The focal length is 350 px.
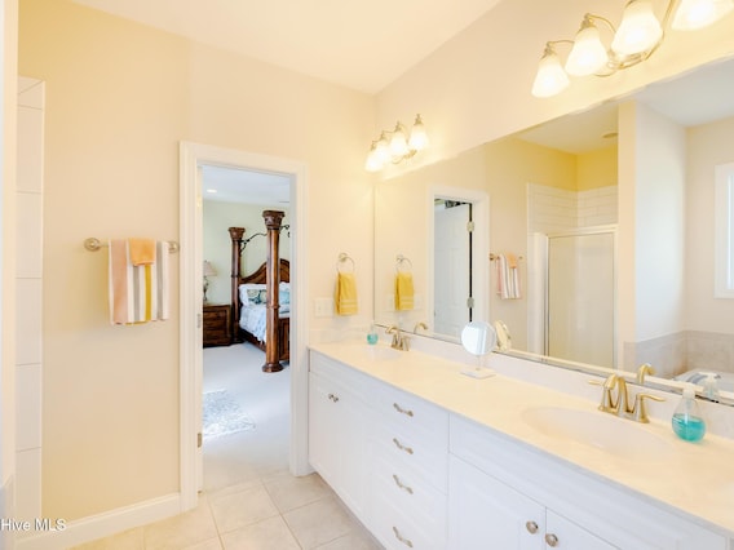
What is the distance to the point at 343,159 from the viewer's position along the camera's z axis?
2488mm

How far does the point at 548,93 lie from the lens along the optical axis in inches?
55.9

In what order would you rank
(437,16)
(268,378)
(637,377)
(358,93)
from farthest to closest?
(268,378), (358,93), (437,16), (637,377)

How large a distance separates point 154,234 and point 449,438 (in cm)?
178

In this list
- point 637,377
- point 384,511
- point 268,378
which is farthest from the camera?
point 268,378

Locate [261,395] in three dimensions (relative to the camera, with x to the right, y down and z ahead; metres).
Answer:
(-1.16, 1.33, 3.81)

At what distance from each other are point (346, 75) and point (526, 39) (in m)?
1.20

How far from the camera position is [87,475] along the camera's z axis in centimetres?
174

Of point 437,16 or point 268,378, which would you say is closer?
point 437,16

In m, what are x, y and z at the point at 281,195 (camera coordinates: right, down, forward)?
(-1.53, -1.41, 6.12)

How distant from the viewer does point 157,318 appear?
5.95 ft

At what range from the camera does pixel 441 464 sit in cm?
126

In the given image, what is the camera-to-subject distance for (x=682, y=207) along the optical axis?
1135 millimetres

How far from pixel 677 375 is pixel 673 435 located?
21cm

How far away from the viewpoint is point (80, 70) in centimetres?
172

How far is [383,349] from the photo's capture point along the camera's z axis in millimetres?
2311

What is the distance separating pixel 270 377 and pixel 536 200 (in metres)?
3.86

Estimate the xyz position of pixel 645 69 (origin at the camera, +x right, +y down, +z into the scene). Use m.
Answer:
(0.96, -0.71, 1.22)

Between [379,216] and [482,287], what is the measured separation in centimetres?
102

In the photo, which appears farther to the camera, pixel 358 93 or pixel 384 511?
pixel 358 93

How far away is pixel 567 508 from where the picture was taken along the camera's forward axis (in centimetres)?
90

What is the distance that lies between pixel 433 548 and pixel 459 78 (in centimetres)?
224
